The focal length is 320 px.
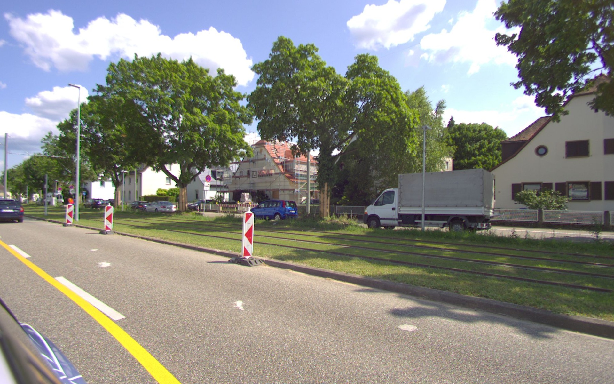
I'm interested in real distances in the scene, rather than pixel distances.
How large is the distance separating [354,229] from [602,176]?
18381 millimetres

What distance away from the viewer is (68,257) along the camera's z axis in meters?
7.86

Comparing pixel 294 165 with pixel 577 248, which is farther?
pixel 294 165

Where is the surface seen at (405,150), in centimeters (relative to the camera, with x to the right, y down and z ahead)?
(517, -194, 1593)

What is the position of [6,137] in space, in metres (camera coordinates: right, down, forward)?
(-39.71, -6.92, 42.81)

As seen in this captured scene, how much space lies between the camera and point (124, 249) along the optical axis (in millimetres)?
9411

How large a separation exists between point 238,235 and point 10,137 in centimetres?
4797

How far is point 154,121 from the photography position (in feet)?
111

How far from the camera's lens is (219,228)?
16994 mm

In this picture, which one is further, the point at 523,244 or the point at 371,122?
the point at 371,122

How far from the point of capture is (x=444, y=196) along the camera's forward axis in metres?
14.2

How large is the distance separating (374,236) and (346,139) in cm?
1003

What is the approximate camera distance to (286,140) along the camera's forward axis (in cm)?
2171

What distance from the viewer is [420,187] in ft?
49.0

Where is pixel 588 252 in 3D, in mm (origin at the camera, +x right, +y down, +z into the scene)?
(8386, 1740, 9361)

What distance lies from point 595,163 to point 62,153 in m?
61.9

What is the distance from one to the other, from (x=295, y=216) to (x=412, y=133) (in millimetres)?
8195

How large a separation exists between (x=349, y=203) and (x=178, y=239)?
59.6ft

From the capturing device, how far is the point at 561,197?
19437mm

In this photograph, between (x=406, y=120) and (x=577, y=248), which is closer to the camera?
(x=577, y=248)

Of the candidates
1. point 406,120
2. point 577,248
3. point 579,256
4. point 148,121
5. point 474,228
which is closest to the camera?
point 579,256

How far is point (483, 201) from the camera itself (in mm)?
13127

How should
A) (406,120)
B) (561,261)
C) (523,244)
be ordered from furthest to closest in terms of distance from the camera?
(406,120), (523,244), (561,261)
